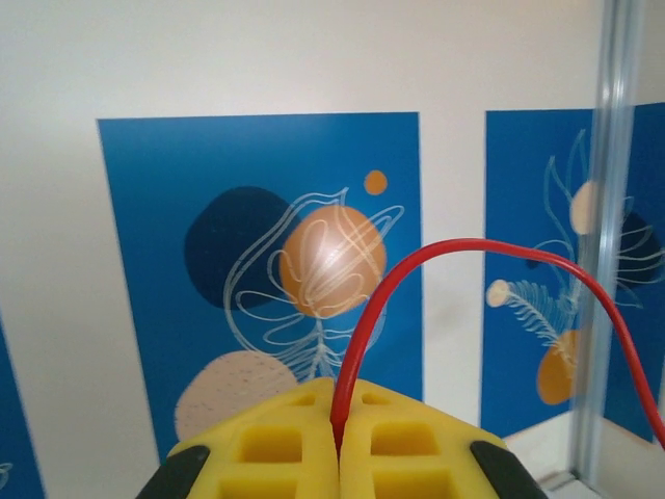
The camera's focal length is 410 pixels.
Tell me how far into the scene pixel [499, 431] sits, measured from the camera. Roughly is fine. -> Approximately 79 cm.
Please tell me whether pixel [607, 423] or pixel [286, 129] is farther from the camera. -> Farther: pixel [607, 423]
Kindly provide the distance between pixel [607, 423] and pixel [75, 385]. Roughly is fine. -> Approximately 96 cm.
How far is pixel [222, 86] located from pixel [499, 431]? Roughly is fine. -> 77 cm
Need depth of pixel [222, 86] from the camera. Roughly is fine. -> That's 48 cm.
Is pixel [75, 385] nearer to the camera than pixel [451, 260], or the other way round? -> Pixel [75, 385] is nearer the lens.
